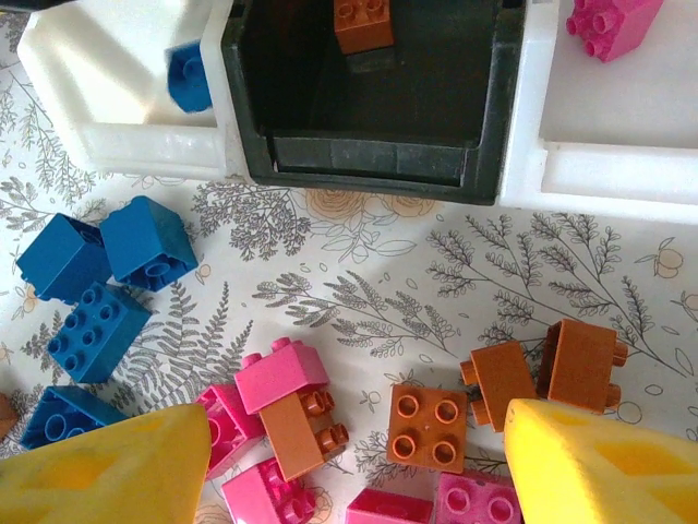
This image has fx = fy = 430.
[request] Tracing a straight line with your finger from the pink lego at (612,27) toward the small orange-brown plastic brick at (428,417), do you move right or left?
[reply] left
[request] For an observer opposite the camera and looking at it, does the pink lego at (612,27) appear to the left of the small orange-brown plastic brick at (428,417)?
[reply] yes
[request] If the screen darkens row by row starting at the bottom, which of the small orange-brown plastic brick at (428,417) or the pink lego at (612,27) goes dark first?
[reply] the small orange-brown plastic brick
[request] Viewed upside down, would the pink brick at (257,496) look higher in the photo than the pink lego at (612,27)?
[reply] yes
